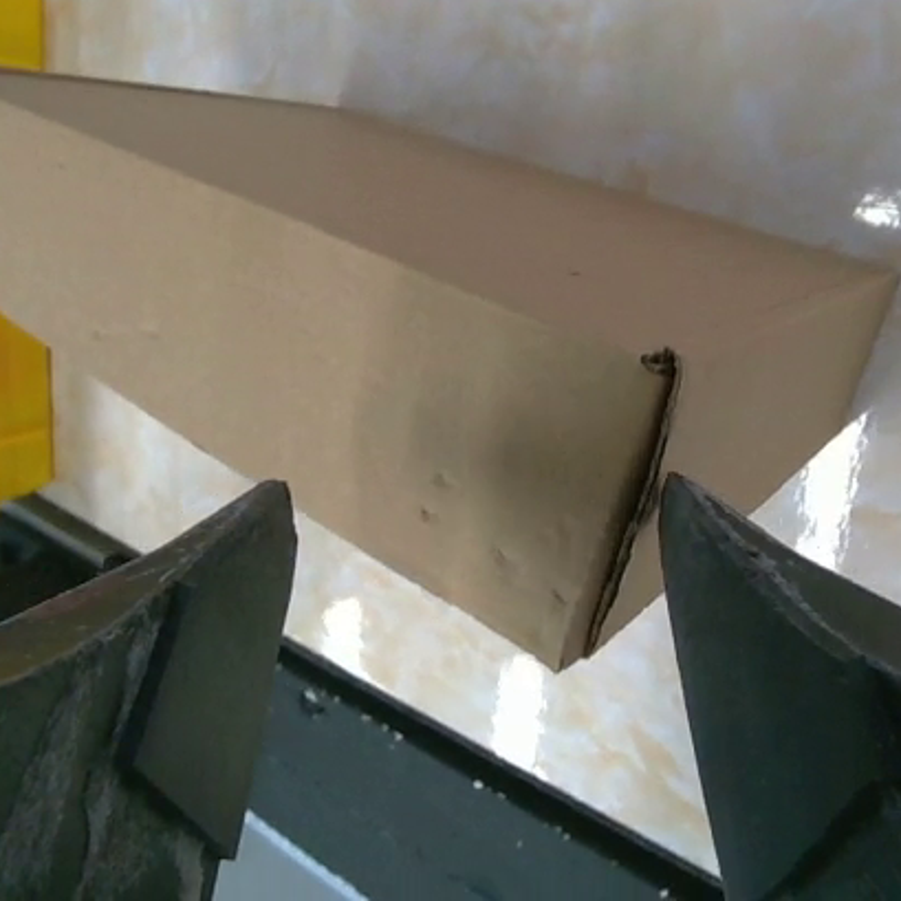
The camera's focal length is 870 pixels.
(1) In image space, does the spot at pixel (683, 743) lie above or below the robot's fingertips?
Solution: Below
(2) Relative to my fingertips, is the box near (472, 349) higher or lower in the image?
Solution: Higher
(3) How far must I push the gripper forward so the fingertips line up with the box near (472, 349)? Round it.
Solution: Approximately 2 cm
